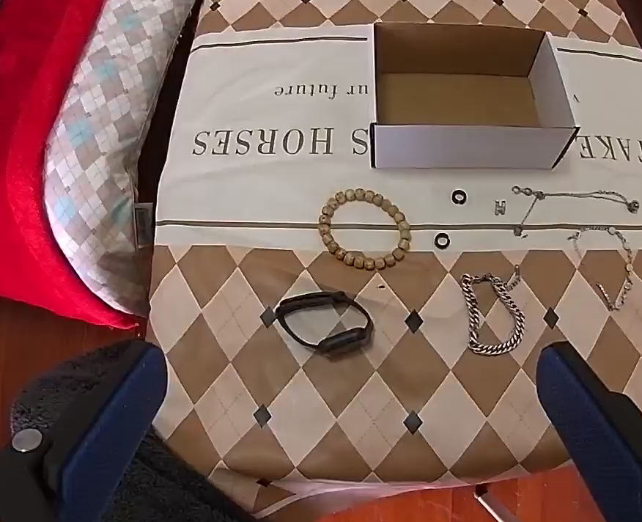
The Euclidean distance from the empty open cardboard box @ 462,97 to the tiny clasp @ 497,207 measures 12 centimeters.
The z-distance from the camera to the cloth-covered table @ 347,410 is 35 centimeters.
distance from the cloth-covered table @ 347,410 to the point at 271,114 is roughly 29 centimeters
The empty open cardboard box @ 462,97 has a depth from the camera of 42 centimeters.
